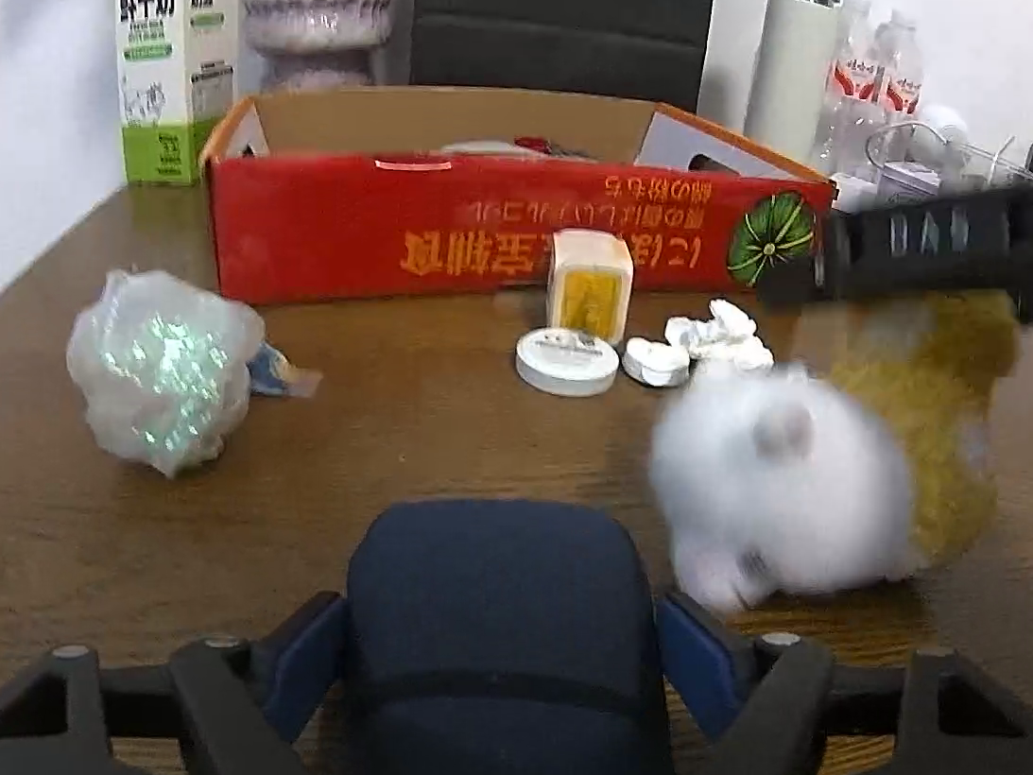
If this image were shown on a transparent display and viewed from its back, is the round white lid to the left or right of the plush toy?
A: right
B: left
A
To grab the plush toy, should the gripper move toward the left or right side of the image?
A: right
B: left
A
